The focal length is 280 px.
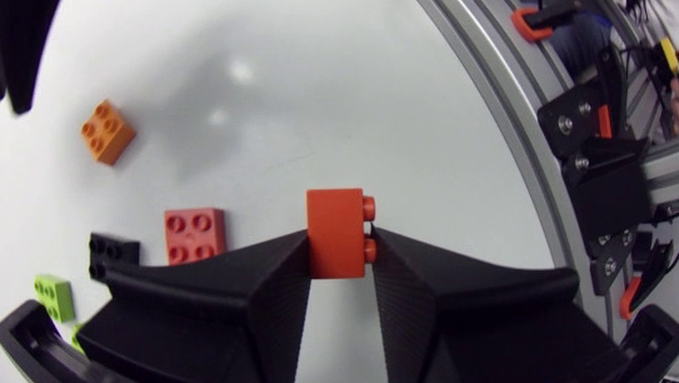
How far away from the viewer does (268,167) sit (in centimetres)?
16.5

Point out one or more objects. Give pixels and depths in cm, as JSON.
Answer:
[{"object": "red brick", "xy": [336, 233], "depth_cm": 11.0}, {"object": "black brick", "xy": [113, 253], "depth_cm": 12.6}]

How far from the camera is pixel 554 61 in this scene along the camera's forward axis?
0.535 ft

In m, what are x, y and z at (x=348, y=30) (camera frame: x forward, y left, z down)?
(0.185, -0.006, -0.117)

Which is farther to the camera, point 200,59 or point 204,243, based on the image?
point 200,59

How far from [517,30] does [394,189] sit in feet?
0.520

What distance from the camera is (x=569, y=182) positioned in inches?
5.68

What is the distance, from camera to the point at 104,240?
12.7cm

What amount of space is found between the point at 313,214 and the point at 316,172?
0.201 ft

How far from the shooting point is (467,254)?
0.570 ft

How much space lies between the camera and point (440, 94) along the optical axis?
0.612 ft

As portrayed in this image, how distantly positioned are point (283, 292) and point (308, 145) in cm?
11.1

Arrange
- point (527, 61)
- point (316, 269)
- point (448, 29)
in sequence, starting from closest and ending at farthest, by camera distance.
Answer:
point (316, 269), point (527, 61), point (448, 29)

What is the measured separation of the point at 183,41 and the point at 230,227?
0.464 feet

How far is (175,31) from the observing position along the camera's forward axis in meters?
0.168

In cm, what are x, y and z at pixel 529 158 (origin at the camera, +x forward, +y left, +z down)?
(17.3, -13.9, -2.0)

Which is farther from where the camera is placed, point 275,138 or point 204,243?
point 275,138

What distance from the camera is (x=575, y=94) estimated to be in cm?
15.3
